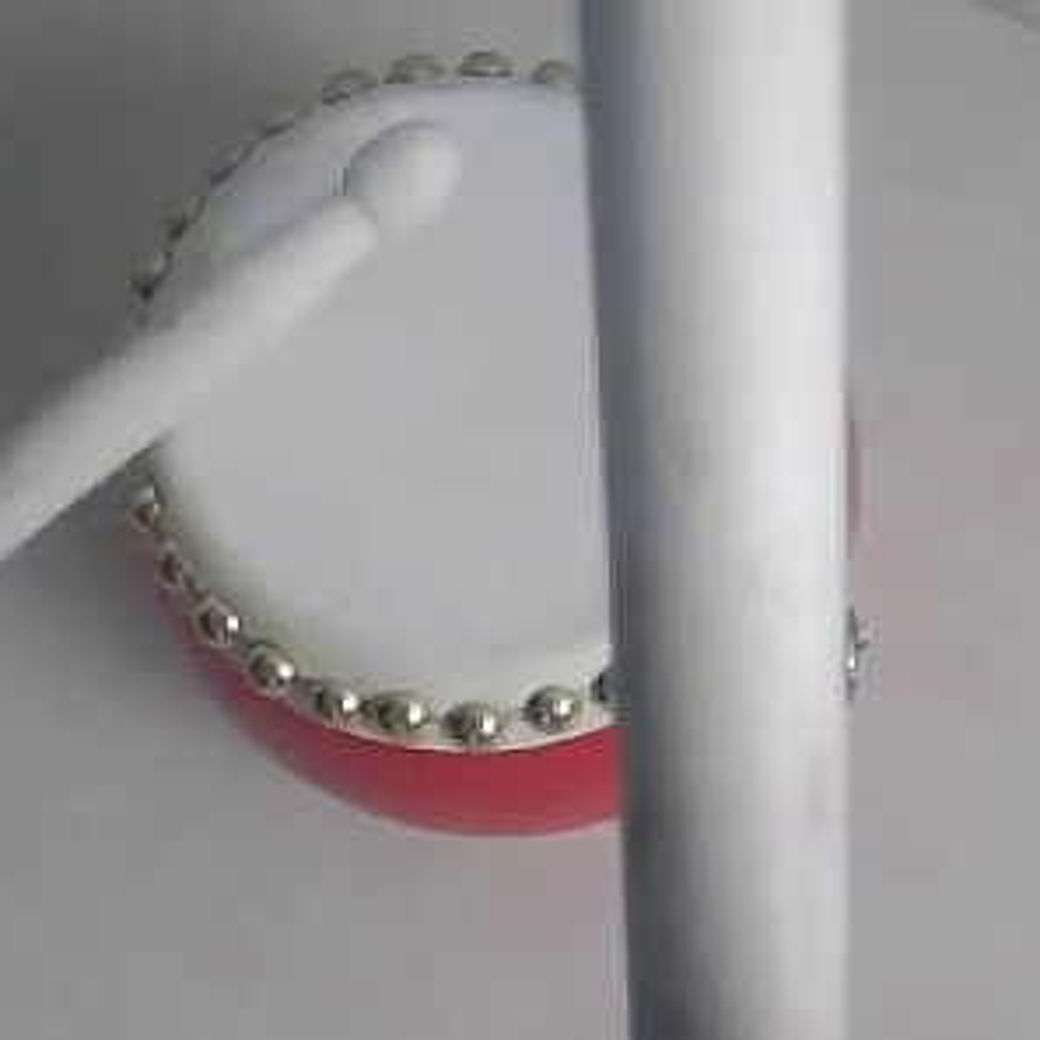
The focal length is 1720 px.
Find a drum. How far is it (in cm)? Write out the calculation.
Location: (376, 523)
Opposite edges: (343, 71), (384, 809)
Apparent size = √((384 - 343)² + (809 - 71)²) = 739 px
True size ≈ 12.6 cm
Distance from the camera = focal length · true size / apparent size = 1720 · 12.6 / 739 = 29.3 cm
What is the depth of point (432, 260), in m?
0.286
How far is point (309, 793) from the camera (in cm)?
37.9
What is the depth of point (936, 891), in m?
0.377
